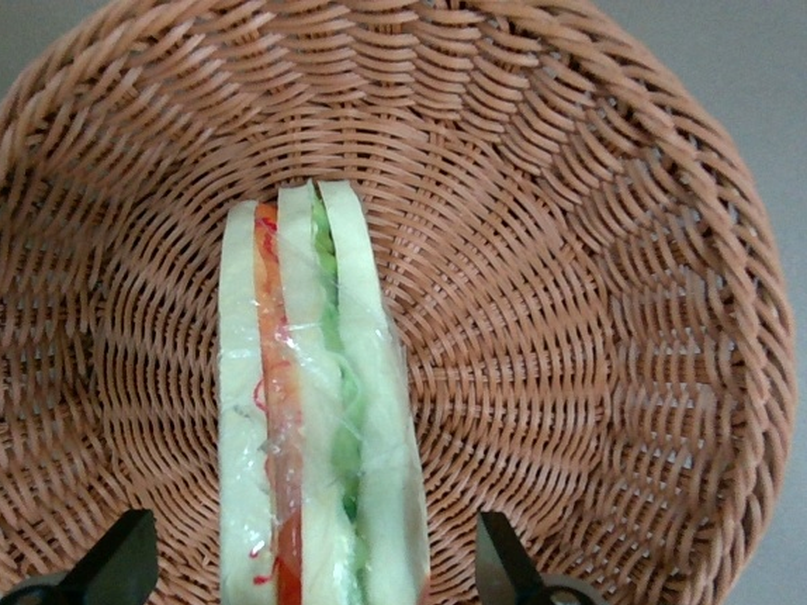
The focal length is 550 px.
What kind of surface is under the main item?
The bottom of a woven wicker basket
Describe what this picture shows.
A plastic-wrapped sandwich with orange-red and green fillings lies in a round brown wicker basket, with two dark gripper fingers at the bottom edge.
Teleop check: in the wrist view, should I jog up or down to line up with the basket at pixel x=582, y=352, and how far?
Estimate: 4.1 cm up.
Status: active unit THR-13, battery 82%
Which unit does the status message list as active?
THR-13
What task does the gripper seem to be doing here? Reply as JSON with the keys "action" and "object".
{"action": "picking up or placing", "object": "wrapped sandwich"}
